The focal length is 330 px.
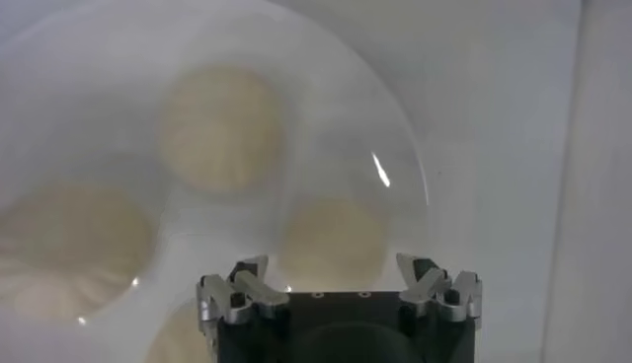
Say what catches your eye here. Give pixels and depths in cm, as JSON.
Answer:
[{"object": "bun", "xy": [334, 240], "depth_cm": 24.6}]

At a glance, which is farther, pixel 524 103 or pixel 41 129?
pixel 524 103

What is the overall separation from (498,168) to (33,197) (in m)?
0.339

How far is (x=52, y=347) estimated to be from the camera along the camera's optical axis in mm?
200

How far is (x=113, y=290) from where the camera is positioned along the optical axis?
0.209m

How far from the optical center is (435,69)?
0.865ft

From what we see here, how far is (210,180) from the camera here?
22.4 centimetres

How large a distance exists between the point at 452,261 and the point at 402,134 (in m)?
0.114

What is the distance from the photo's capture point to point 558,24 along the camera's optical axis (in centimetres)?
29.3

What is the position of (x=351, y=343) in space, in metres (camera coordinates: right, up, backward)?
(0.012, -0.062, -0.127)

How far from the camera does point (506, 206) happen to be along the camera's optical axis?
0.286 m

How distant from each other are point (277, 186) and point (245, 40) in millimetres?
102

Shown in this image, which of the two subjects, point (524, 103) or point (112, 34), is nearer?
point (112, 34)

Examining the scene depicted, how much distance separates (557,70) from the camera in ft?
0.966

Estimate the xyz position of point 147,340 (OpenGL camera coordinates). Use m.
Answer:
(-0.114, -0.103, -0.216)

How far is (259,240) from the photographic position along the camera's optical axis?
234 millimetres

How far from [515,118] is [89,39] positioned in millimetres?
325
